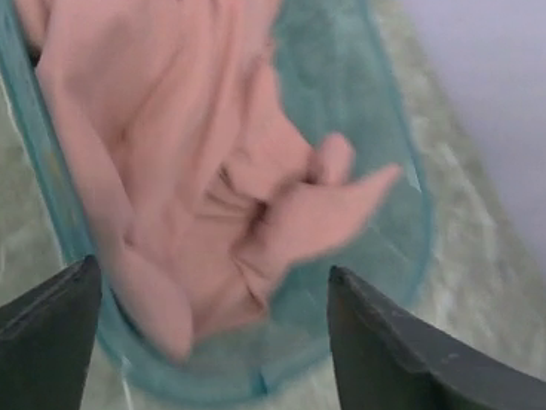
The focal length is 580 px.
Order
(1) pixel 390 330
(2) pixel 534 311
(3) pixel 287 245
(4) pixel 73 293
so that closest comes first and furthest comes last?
(1) pixel 390 330 → (4) pixel 73 293 → (3) pixel 287 245 → (2) pixel 534 311

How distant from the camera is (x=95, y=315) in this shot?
144 mm

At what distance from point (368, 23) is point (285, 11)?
74 millimetres

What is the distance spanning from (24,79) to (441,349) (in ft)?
0.770

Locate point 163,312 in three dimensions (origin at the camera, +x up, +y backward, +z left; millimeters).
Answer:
(-56, -299, 57)

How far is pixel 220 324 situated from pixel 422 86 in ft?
1.043

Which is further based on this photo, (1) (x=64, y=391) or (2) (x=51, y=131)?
(2) (x=51, y=131)

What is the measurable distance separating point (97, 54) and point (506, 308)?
46.3 cm

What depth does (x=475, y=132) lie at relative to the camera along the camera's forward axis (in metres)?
0.601

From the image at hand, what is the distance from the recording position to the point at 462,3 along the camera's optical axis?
0.551 m

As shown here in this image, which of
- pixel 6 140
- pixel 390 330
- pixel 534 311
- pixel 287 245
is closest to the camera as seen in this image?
pixel 390 330

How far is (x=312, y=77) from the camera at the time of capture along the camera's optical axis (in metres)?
0.465

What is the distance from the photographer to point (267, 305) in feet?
1.322

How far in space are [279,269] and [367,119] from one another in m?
0.125

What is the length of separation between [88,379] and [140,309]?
0.081 m

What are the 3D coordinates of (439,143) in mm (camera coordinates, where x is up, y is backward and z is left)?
(59, -566, -159)

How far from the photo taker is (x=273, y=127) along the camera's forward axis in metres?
0.385

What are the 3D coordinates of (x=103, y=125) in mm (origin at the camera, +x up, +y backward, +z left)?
(45, -322, 96)

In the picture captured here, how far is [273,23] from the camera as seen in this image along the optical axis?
1.439 ft

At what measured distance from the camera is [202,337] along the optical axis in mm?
376

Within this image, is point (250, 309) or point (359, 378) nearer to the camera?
point (359, 378)

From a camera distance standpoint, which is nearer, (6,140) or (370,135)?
(6,140)

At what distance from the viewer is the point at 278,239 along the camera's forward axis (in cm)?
37.2
